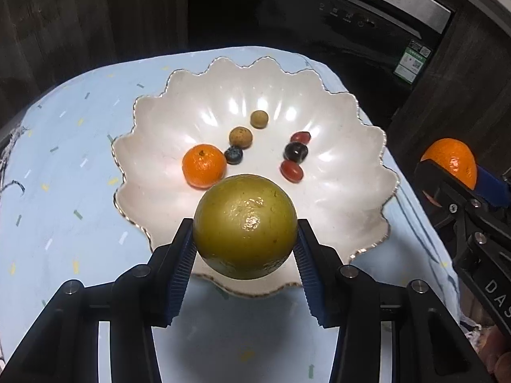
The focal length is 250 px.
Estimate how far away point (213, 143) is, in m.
0.30
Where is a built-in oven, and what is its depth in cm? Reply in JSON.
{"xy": [324, 7], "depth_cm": 39.8}
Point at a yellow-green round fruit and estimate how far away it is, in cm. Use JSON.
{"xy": [244, 219], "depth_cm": 9.0}
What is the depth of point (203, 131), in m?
0.31
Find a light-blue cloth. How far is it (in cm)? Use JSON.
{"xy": [237, 353], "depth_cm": 17.4}
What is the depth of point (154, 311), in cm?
6.2
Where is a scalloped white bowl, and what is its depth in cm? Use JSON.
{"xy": [347, 185], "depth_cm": 27.0}
